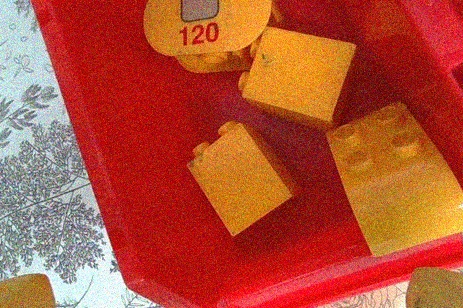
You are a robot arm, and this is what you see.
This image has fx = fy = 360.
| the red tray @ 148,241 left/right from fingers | left 1.1 in |
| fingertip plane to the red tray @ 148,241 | 1.2 in |
